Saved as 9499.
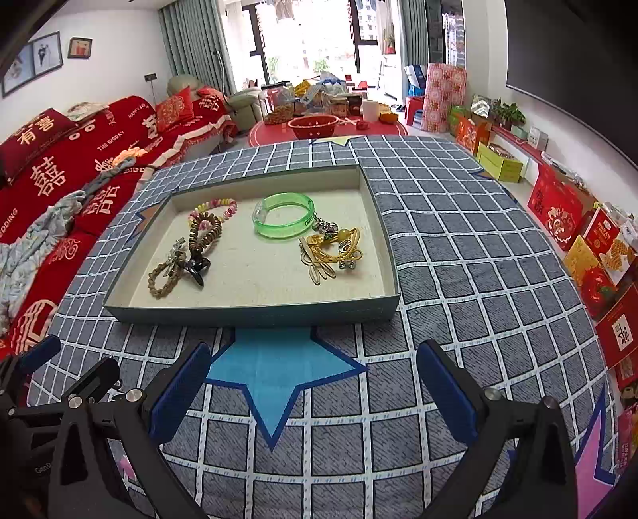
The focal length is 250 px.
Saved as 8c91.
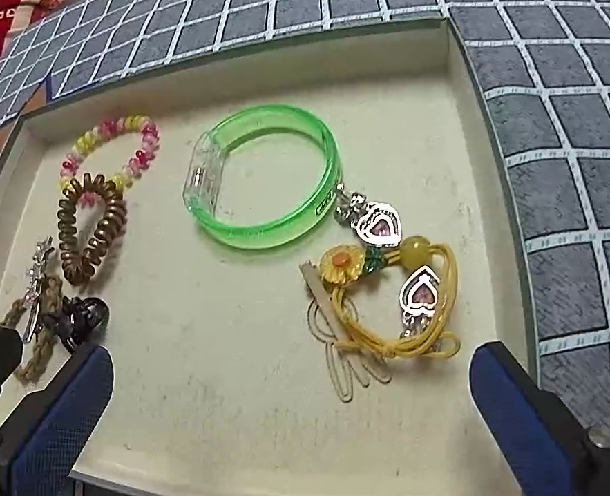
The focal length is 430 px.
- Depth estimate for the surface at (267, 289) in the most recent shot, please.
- 17.9 cm
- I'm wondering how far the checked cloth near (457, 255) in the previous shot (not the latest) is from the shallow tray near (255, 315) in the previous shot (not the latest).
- 20.6 cm
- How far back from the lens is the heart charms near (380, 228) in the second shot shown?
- 17.3 cm
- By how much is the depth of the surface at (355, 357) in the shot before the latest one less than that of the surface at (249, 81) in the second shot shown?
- 4.7 cm
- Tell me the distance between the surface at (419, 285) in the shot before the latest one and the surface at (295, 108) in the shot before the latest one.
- 127.8 cm
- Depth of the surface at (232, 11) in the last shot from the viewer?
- 28.6 cm
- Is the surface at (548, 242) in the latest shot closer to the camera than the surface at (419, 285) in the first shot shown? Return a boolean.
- true
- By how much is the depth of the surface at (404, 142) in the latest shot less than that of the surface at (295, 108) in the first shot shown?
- 90.7 cm
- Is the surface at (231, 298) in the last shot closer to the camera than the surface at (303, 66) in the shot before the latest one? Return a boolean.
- true
